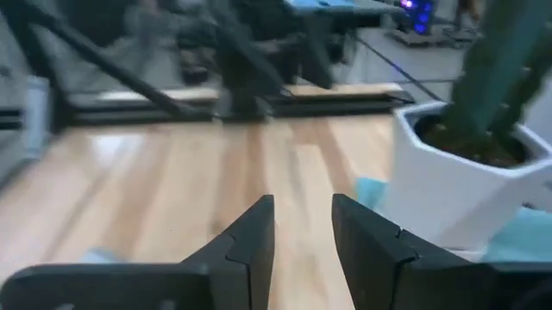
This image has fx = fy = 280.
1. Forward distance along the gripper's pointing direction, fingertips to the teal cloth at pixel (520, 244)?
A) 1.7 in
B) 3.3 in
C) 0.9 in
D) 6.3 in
D
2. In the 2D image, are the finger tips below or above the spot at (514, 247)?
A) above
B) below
A
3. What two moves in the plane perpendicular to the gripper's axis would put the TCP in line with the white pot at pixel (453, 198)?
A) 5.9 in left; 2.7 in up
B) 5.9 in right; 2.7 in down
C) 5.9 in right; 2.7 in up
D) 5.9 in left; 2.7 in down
B
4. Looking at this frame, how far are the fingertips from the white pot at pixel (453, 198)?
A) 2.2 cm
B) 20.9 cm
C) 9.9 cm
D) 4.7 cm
B
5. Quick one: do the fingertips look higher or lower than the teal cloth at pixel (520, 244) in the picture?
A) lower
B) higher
B
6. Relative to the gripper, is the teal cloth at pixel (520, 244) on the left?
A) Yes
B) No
B
